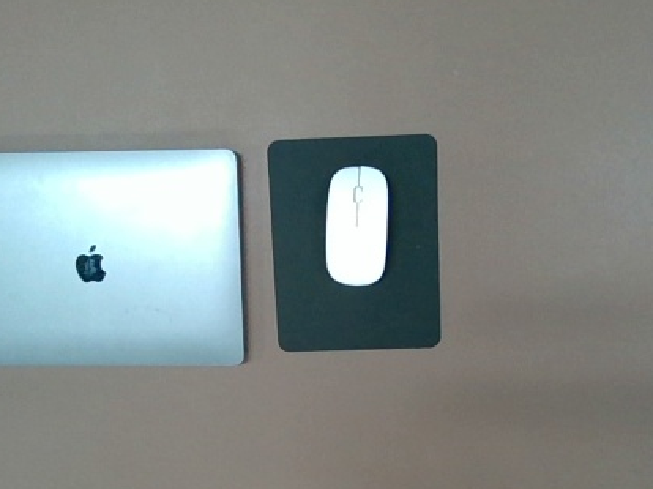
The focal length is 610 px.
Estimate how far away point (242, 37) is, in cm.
57.6
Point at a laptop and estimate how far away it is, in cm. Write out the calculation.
Location: (85, 257)
Edge pixels: (85, 151), (89, 364)
Span in the image = √((89 − 85)² + (364 − 151)²) = 213 px
True span ≈ 21.2 cm
Depth = focal length × true span ÷ span in the image = 610 × 21.2 ÷ 213 = 60.7 cm
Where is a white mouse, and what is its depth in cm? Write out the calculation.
Location: (358, 190)
Edge pixels: (357, 166), (357, 284)
Span in the image = 284 − 166 = 118 px
True span ≈ 11.3 cm
Depth = focal length × true span ÷ span in the image = 610 × 11.3 ÷ 118 = 58.4 cm
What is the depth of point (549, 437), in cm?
63.4
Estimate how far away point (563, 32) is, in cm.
57.0
